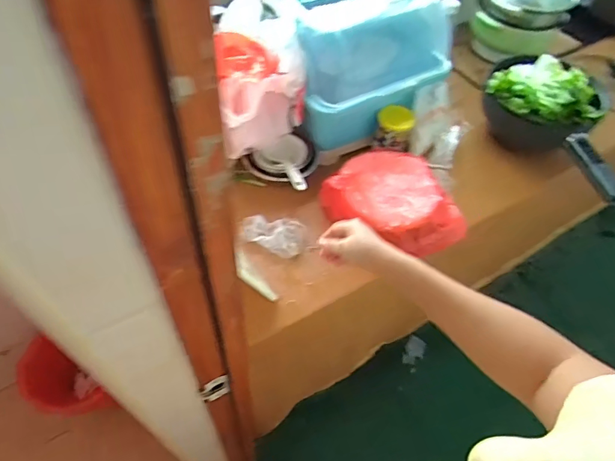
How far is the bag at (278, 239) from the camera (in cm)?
90.0
